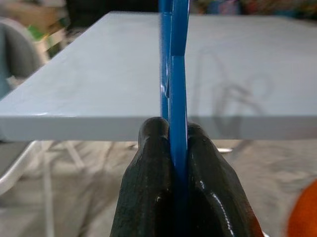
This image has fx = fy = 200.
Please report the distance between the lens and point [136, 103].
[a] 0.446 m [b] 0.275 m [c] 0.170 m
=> b
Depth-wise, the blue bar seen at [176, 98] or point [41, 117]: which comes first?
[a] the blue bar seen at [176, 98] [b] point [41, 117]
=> a
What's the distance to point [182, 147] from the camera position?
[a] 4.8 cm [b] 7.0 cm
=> b
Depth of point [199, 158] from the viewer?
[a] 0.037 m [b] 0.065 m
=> b
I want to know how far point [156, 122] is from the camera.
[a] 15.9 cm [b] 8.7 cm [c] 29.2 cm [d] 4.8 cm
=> b
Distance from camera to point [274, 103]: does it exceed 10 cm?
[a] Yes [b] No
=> a
